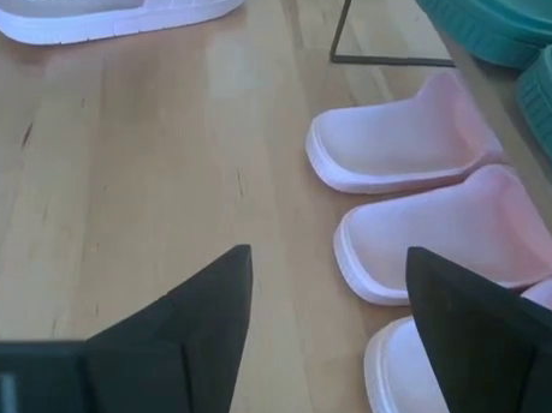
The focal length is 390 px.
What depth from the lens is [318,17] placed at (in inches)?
17.96

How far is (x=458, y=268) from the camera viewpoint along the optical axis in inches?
3.46

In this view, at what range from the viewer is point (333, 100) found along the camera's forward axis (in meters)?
0.39

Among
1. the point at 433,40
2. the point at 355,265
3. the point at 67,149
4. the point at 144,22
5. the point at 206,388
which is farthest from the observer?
the point at 433,40

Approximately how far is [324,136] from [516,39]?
6.81 inches

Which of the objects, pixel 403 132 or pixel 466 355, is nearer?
pixel 466 355

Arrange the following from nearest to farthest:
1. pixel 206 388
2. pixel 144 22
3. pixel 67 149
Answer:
pixel 206 388, pixel 67 149, pixel 144 22

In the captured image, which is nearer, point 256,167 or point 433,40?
point 256,167

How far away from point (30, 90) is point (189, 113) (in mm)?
135

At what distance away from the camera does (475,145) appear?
34.3cm

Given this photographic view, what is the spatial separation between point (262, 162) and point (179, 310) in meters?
0.27

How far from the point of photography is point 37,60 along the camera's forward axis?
1.191 ft

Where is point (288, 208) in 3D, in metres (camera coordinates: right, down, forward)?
(0.010, 0.001, 0.314)

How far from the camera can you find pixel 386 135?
337mm

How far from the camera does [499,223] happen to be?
0.31 metres

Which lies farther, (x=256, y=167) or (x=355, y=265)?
(x=256, y=167)

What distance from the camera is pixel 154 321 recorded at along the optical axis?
0.07m

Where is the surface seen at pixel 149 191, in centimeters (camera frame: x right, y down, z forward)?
(-9.7, -1.2, 30.7)

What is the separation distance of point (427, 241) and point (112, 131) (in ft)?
0.89

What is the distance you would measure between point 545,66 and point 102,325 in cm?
27.3

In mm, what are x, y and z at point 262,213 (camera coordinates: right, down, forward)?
(-10, 5, 309)

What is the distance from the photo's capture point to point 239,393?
239 millimetres

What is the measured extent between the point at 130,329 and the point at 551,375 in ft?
0.21
